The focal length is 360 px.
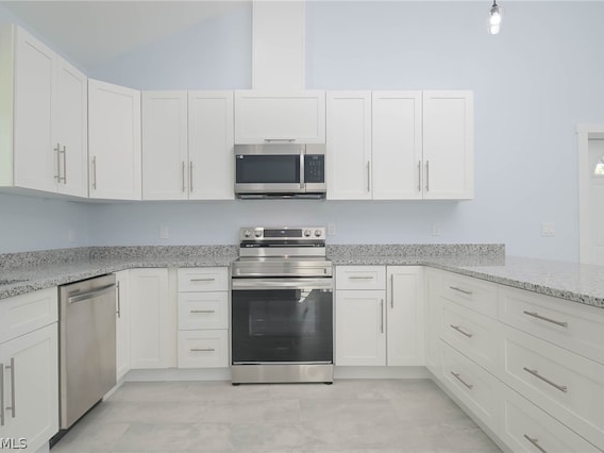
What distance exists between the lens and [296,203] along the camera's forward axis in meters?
3.39

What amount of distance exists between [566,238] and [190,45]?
3.99 m

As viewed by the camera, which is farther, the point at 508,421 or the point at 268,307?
the point at 268,307

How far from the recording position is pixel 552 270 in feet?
6.59

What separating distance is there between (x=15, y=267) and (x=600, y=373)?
10.4 ft

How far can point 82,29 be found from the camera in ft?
9.95

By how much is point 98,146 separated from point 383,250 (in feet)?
8.56

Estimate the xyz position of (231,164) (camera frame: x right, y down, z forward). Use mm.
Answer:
(-614, -538, 3092)

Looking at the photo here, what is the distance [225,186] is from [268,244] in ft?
2.19

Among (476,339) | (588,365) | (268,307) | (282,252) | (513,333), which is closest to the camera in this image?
(588,365)

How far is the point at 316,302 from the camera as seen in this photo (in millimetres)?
2815

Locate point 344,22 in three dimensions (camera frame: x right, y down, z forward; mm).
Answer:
(395, -1931, 3424)

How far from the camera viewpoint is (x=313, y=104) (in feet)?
10.1

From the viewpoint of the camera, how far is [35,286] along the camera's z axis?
1.71 meters

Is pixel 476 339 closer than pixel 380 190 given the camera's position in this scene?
Yes

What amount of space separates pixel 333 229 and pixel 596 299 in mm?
2280

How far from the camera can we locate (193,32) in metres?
3.39

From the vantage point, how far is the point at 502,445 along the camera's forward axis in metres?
1.94

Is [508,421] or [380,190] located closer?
[508,421]

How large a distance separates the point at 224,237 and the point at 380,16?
257 cm

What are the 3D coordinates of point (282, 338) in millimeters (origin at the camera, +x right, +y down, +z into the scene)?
(-155, 872, 2791)

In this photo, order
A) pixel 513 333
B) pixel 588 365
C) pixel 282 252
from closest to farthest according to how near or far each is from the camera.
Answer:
pixel 588 365
pixel 513 333
pixel 282 252

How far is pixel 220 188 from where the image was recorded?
10.1 feet
